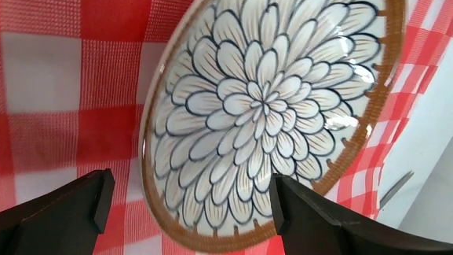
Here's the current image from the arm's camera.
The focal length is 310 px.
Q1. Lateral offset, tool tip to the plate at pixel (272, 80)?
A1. 5.2 cm right to line up with the plate at pixel (272, 80).

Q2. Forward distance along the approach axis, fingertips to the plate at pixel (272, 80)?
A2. About 7.8 cm, forward only.

